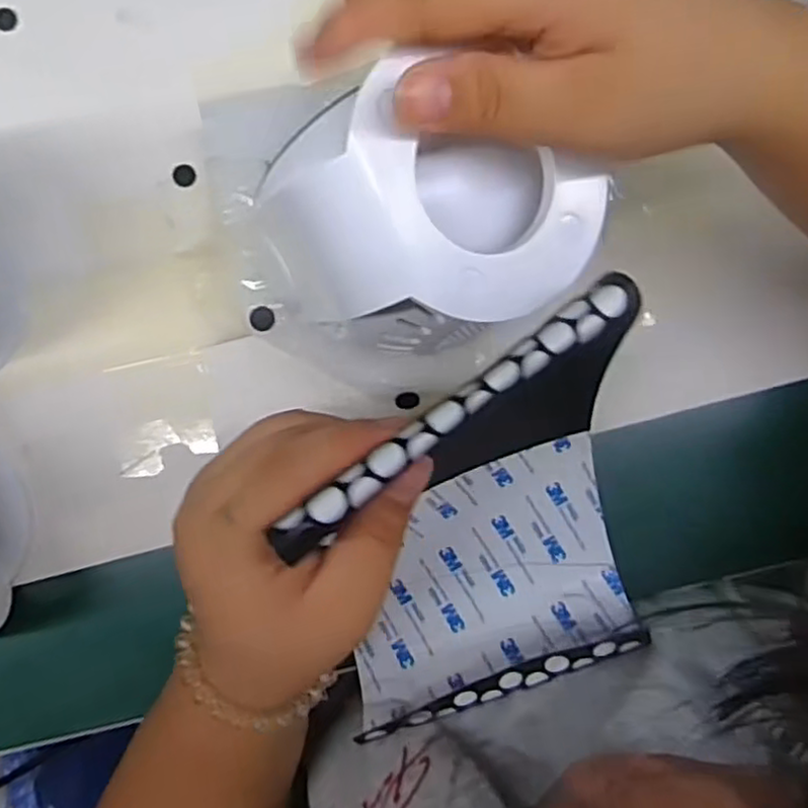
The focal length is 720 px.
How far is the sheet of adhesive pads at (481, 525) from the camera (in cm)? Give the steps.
Endpoints: (628, 277), (359, 742)
Real size: about 19.4 cm
Size in the image = sqrt((628 - 359)^2 + (742 - 277)^2) = 537 px
Distance = focal length * real size / size in the image = 720 * 19.4 / 537 = 26.0 cm
